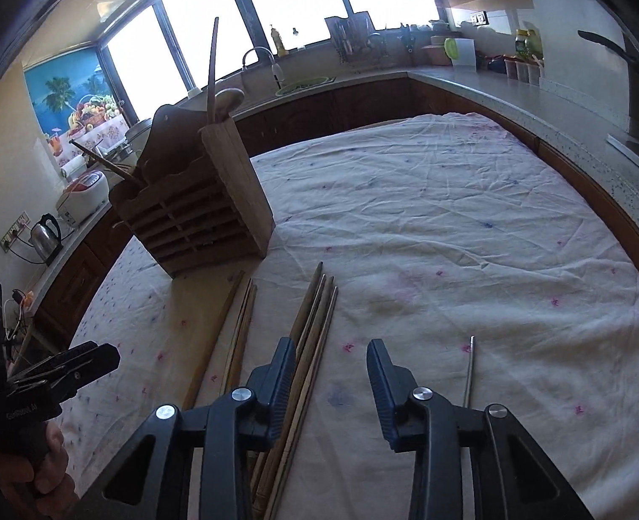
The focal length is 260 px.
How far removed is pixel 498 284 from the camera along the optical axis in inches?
6.10

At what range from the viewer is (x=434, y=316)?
0.515 feet

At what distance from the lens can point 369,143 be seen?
0.396 metres

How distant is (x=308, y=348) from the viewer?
0.168m

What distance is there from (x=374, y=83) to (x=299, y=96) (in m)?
0.357

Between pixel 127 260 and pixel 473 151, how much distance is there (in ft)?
2.000

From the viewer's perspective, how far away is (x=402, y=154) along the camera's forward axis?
341 mm

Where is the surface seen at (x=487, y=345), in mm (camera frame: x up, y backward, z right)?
(-51, -129, 103)

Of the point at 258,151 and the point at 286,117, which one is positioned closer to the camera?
the point at 286,117

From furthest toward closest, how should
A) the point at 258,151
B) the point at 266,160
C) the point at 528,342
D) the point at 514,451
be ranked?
the point at 258,151 → the point at 266,160 → the point at 528,342 → the point at 514,451

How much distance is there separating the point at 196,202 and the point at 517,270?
10.93 inches

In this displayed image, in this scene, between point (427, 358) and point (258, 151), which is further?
point (258, 151)

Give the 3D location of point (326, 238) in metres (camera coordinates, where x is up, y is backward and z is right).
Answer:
(0.020, -0.248, 0.007)

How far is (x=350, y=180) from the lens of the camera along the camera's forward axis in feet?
1.048

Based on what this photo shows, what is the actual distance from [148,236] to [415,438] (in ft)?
0.989

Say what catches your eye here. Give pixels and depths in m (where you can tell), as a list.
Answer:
- thin metal stick (470, 369): 0.123 m
- slatted wooden utensil holder (197, 212): 0.224 m
- rice cooker (85, 195)
- grey counter (514, 98): 0.337 m

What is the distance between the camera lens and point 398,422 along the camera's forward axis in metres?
0.067

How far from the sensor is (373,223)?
244mm
